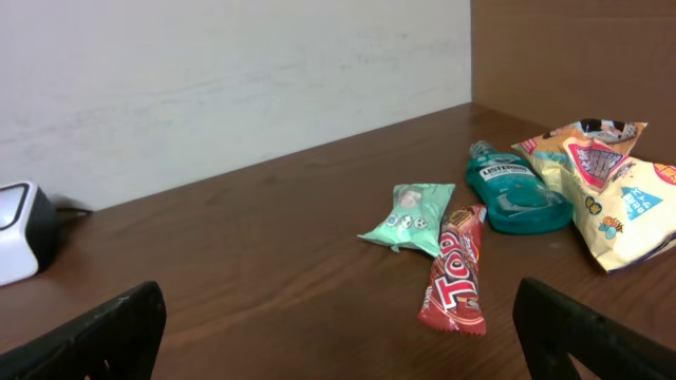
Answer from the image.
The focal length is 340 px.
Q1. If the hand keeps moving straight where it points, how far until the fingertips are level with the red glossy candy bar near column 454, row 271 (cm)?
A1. About 17.1 centimetres along the axis.

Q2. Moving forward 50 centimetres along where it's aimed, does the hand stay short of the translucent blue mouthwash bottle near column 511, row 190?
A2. no

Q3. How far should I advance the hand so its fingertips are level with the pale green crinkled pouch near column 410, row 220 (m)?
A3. 0.238 metres from the fingertips.

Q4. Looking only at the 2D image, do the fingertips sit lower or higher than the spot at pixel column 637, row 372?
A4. In the 2D image, the fingertips appear higher than the spot at pixel column 637, row 372.

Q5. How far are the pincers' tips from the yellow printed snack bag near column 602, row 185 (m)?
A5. About 0.331 metres from the yellow printed snack bag near column 602, row 185.

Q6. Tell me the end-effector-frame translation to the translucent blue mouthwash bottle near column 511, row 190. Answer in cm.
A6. In gripper coordinates, the offset from the fingertips to the translucent blue mouthwash bottle near column 511, row 190 is 18.8 centimetres to the right, 8.3 centimetres down and 26.3 centimetres forward.

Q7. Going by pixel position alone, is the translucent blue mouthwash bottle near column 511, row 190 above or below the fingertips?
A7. The translucent blue mouthwash bottle near column 511, row 190 appears above the fingertips in the picture.

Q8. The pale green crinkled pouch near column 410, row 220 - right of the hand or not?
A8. yes

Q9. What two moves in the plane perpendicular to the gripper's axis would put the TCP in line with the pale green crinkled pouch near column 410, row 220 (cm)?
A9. In the end effector's frame, pointing the fingers straight at the pale green crinkled pouch near column 410, row 220 calls for a shift of 7.6 centimetres to the right and 10.6 centimetres down.

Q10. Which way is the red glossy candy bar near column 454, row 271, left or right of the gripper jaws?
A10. Looks like right.

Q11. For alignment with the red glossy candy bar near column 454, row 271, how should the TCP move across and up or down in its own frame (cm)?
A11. To center the red glossy candy bar near column 454, row 271 on the tool axis, the gripper moves 10.4 centimetres to the right and 11.9 centimetres down.

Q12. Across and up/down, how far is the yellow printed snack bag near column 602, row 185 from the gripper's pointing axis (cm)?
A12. The in-plane displacement from the gripper axis to the yellow printed snack bag near column 602, row 185 amounts to 24.5 centimetres to the right and 5.6 centimetres down.

